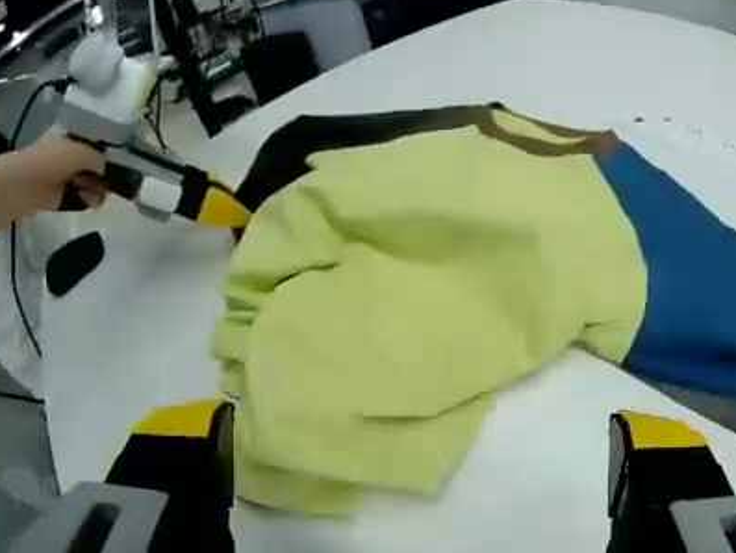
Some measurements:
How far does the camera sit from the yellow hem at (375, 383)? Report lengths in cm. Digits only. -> 18.9
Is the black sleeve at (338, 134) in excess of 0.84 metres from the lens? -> nope
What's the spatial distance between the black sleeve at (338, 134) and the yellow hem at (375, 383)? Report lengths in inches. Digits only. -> 10.6
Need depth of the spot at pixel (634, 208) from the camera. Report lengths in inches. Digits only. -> 8.8
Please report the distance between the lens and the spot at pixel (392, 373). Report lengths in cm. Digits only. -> 19.3
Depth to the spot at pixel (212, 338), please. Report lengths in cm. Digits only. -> 25.7
